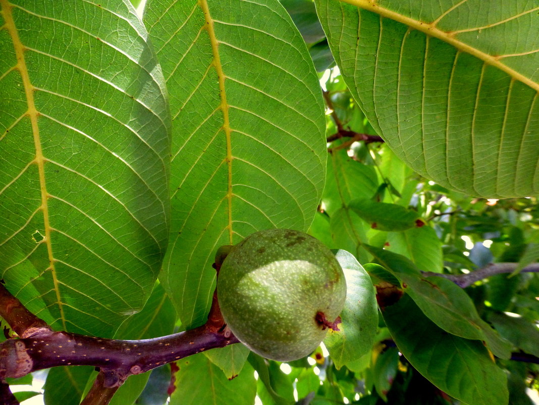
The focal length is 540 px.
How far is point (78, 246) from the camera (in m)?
0.198
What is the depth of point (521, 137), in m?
0.207
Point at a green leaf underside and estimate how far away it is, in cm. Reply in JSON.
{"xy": [443, 302], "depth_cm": 25.2}
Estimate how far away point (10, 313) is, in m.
0.190
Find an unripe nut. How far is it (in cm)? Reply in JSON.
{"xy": [280, 293], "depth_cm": 18.5}
